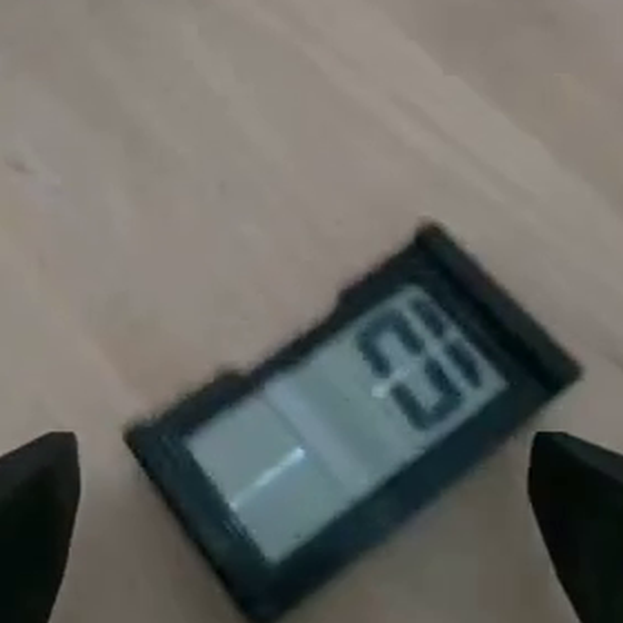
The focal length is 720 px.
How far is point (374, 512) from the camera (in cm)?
10.5
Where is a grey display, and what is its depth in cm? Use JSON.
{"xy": [352, 414], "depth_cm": 11.2}
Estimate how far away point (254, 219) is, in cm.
14.2
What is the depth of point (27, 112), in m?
0.156
